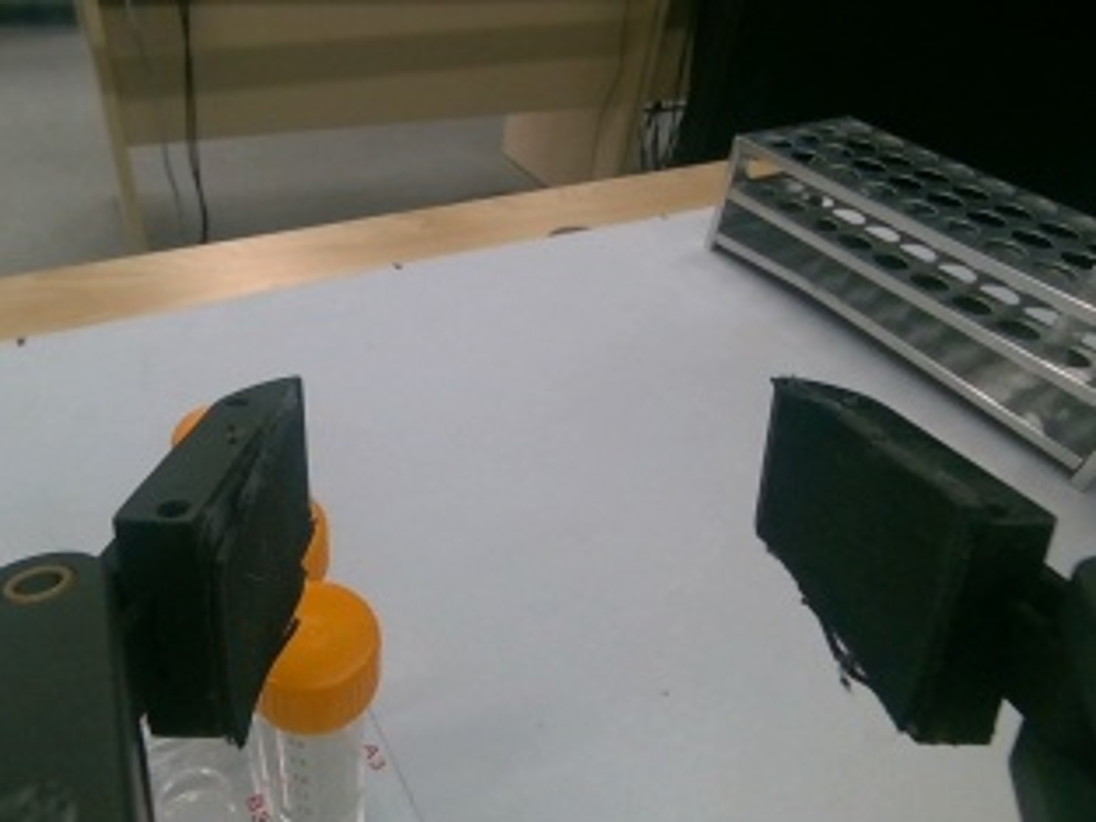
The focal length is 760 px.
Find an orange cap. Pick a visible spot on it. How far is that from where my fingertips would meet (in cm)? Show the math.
Where the fingertips would meet: at (526, 433), depth ≈ 11.2 cm
Orange cap: at (327, 669), depth ≈ 11.1 cm
Ahead = object depth − fingertip depth = 11.1 − 11.2 = -0.1 cm
Right of the fingertips ≈ -2.9 cm
Down from the fingertips ≈ 3.5 cm
Straight-line distance = √(ahead² + right² + down²) = √((-0.1)² + (-2.9)² + 3.5²) = 4.5 cm
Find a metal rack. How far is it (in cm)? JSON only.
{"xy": [859, 201], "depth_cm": 39.1}
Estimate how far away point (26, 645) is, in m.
0.061
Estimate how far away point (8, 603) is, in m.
0.067
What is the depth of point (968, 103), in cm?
100.9
